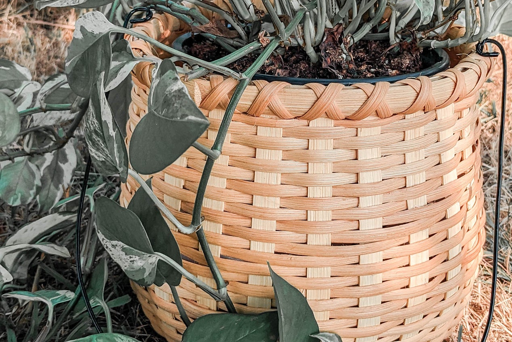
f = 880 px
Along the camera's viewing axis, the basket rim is 0.400 meters out.
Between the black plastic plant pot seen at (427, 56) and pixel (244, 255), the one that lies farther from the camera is the black plastic plant pot seen at (427, 56).
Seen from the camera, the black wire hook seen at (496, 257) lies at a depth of 0.475 meters.
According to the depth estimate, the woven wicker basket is 0.417 meters from the camera.
